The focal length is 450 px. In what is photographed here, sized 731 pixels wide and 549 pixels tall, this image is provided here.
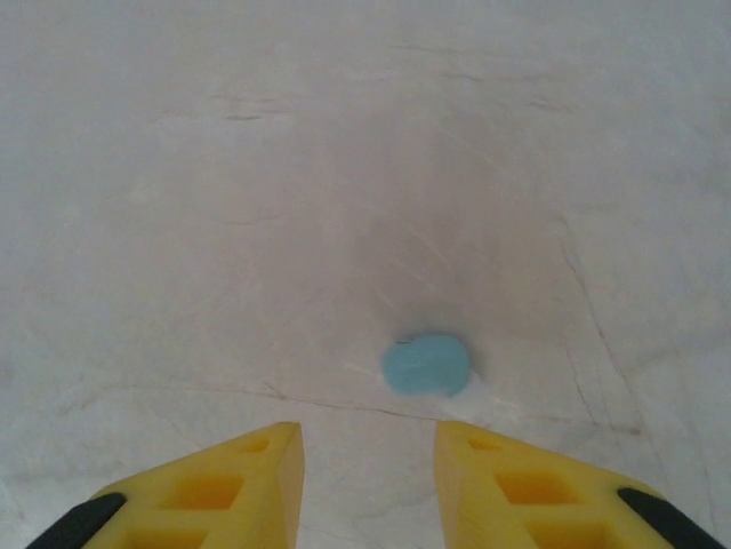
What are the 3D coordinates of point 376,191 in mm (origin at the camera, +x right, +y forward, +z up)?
(4, 109, 21)

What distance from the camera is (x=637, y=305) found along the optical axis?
103mm

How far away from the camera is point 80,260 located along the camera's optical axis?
5.48 inches

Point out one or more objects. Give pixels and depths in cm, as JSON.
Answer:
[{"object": "table", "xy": [229, 172], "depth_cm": 11.8}]

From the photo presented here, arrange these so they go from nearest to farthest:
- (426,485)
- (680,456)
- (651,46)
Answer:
(651,46) < (680,456) < (426,485)

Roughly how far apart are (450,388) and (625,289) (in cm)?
4.7

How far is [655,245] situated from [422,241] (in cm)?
5.1

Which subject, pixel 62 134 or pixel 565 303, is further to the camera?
pixel 62 134

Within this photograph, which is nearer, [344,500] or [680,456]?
[680,456]

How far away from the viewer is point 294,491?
3.32 inches

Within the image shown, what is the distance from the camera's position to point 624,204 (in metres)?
0.10

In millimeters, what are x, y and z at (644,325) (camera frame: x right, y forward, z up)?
(66, 104, -11)

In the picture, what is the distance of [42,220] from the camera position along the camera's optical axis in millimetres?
138

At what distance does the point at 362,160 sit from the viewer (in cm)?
10.8

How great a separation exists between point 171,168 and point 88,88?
31 millimetres

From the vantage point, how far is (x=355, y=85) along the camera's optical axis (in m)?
0.10

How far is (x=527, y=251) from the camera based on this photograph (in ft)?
0.34
